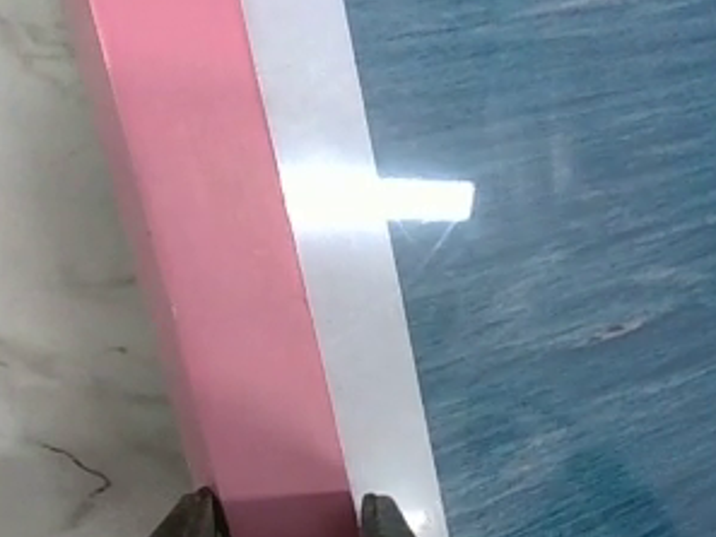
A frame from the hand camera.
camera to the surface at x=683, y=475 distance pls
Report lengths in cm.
Depth: 20.1 cm.

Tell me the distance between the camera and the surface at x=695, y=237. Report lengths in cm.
Looks like 19.5 cm.

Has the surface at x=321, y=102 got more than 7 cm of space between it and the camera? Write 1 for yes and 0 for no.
1

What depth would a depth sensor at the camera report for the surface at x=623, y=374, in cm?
Looks like 19.2 cm.

